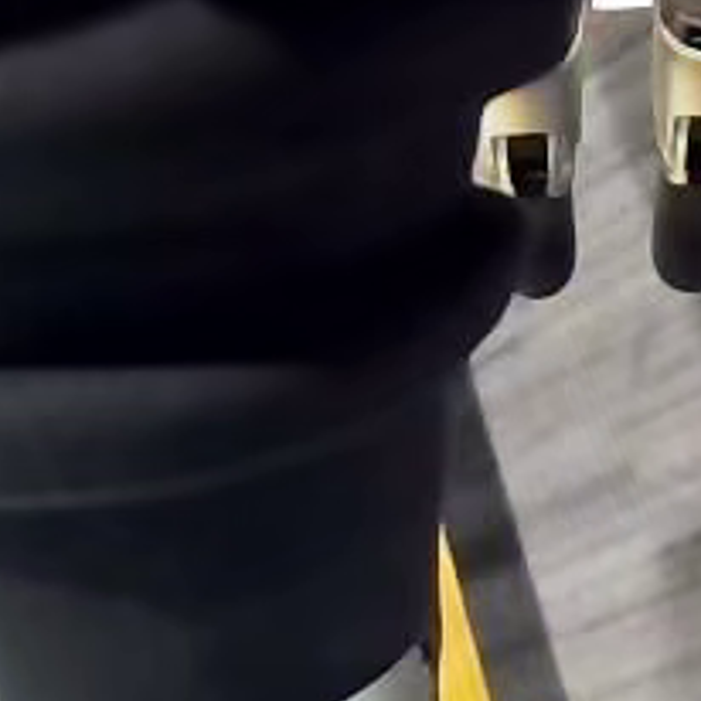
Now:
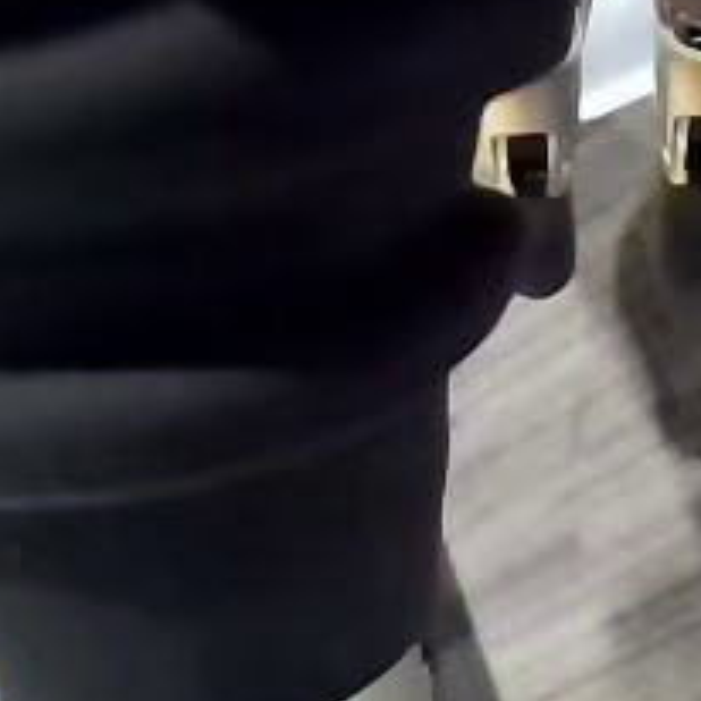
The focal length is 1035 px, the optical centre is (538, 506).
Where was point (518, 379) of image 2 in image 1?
[583, 303]
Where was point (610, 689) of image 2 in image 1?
[657, 619]
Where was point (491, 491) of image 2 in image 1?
[549, 415]
